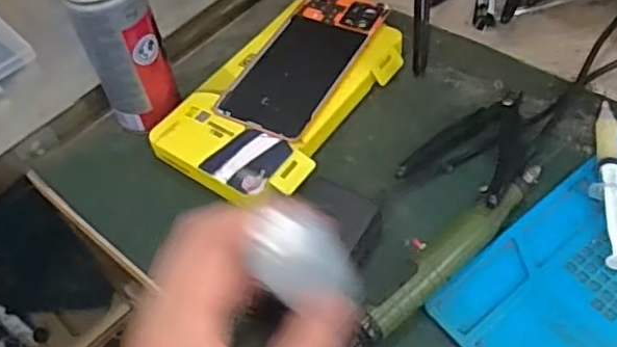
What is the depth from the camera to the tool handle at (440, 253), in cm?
37.8
